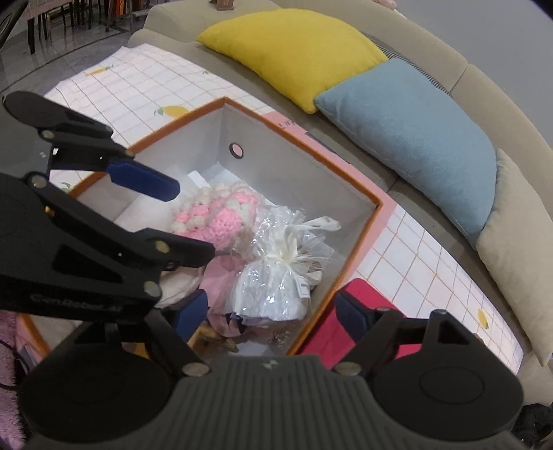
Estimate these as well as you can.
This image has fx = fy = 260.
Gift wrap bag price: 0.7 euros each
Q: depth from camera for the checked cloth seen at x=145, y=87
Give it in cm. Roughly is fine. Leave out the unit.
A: 43
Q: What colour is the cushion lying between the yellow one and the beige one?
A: That cushion is blue.
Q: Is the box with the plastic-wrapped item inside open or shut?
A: The box is open at the top.
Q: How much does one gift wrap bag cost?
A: One gift wrap bag costs 0.7 euros.
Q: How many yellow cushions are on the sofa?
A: There is one yellow cushion on the sofa.
